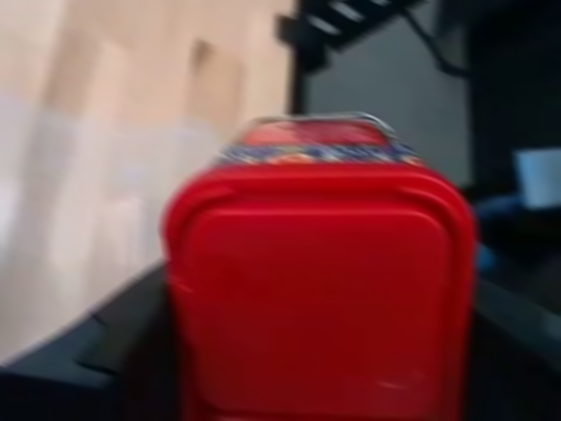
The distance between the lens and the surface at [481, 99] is 84.2 inches.
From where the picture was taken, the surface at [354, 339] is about 2.9 inches away.
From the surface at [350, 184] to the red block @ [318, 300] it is 0.7 inches.
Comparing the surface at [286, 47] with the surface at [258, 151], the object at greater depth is the surface at [286, 47].
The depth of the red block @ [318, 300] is 2.8 inches.
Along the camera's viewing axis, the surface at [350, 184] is 2.7 inches out.
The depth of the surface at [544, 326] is 2.8 inches.
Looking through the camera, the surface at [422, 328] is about 2.8 inches away.
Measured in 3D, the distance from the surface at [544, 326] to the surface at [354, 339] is 1.1 inches.
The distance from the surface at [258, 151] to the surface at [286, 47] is 14.2 inches.
